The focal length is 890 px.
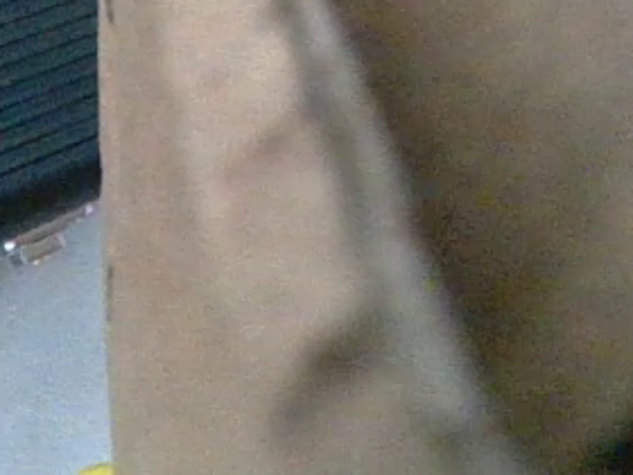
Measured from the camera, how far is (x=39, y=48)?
213 millimetres

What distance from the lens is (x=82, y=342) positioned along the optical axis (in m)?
0.277

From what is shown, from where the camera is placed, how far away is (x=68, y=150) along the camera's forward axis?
0.710 feet

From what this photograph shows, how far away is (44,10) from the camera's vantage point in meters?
0.215

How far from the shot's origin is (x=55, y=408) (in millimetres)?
271

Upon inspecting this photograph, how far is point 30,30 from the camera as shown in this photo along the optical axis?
0.696 ft

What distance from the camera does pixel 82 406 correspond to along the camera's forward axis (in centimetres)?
27.4

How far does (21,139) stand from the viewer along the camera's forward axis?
0.209 metres

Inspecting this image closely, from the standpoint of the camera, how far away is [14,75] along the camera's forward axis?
21.0 centimetres
